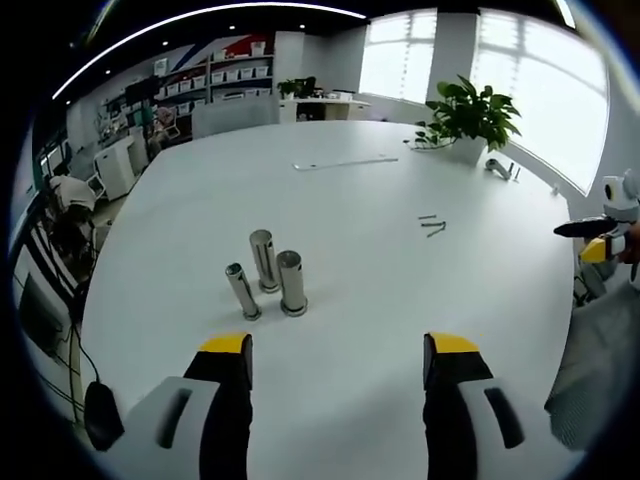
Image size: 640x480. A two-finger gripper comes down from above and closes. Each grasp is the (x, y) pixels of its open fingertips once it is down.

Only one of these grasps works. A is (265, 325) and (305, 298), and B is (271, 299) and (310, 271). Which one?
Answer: B

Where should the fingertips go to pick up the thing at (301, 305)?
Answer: [[268, 288], [315, 283]]

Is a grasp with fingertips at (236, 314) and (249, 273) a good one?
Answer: Yes

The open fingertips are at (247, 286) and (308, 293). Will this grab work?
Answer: No

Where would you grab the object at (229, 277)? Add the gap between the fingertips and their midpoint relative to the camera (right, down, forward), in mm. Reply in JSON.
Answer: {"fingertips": [[224, 301], [262, 285]], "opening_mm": 36, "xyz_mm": [-75, 41, 162]}

